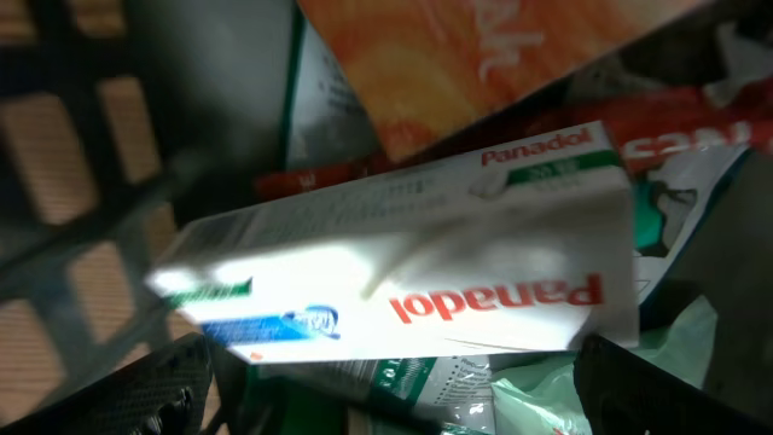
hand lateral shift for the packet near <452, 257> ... 14 mm to the right
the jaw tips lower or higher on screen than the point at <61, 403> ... higher
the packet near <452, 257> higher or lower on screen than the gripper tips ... higher
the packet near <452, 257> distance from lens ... 84 mm
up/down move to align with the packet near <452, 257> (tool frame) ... 28 mm up
